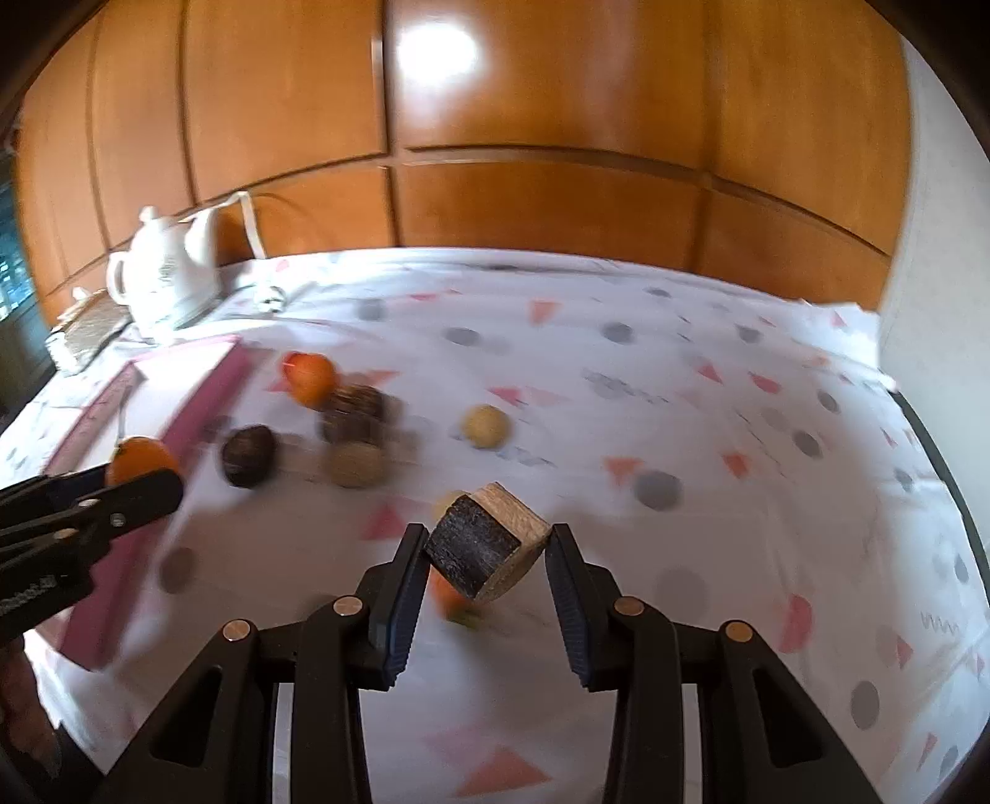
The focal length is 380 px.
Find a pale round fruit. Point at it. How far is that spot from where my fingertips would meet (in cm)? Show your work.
Where the fingertips would meet: pixel (489, 536), depth ~ 12.9 cm
Pale round fruit: pixel (486, 425), depth ~ 22.7 cm
Forward = object depth - fingertip depth = 22.7 - 12.9 = 9.8 cm
Right of the fingertips ~ -0.1 cm
Down from the fingertips ~ -4.0 cm
Distance = sqrt(forward**2 + right**2 + down**2) = sqrt(9.8**2 + (-0.1)**2 + (-4.0)**2) = 10.6 cm
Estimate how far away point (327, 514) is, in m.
0.193
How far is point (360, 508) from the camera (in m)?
0.198
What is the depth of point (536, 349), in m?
0.315
